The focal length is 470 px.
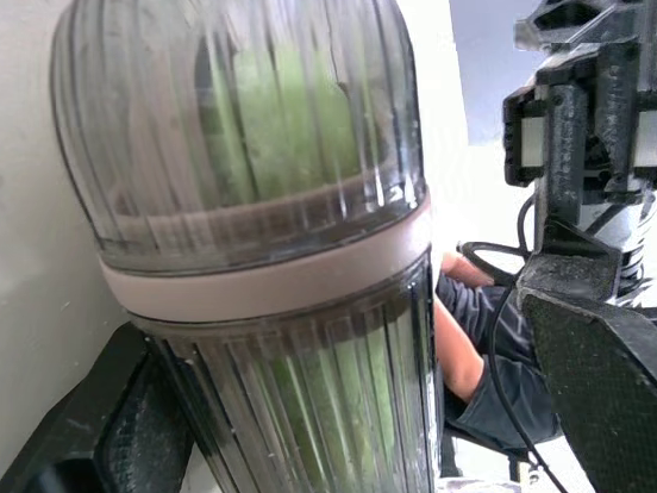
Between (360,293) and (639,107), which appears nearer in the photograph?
(360,293)

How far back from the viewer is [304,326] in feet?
0.205

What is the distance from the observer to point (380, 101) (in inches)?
2.43

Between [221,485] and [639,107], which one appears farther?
[639,107]

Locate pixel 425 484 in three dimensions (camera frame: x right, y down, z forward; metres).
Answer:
(0.019, 0.046, 0.088)

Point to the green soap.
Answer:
(276, 118)

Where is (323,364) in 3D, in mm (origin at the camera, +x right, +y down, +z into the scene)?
(-1, 17, 65)

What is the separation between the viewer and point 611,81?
0.134 m

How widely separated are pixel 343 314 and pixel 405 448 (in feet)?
0.108

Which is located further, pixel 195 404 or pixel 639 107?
pixel 639 107

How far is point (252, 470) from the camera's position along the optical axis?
75 millimetres

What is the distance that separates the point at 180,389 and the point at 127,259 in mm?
22

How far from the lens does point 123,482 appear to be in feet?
0.196

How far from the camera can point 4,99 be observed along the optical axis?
67 mm

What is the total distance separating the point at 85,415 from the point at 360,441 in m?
0.041

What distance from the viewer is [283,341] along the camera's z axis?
6.3 cm

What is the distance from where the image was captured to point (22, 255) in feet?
0.223

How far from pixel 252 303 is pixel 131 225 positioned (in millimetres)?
20
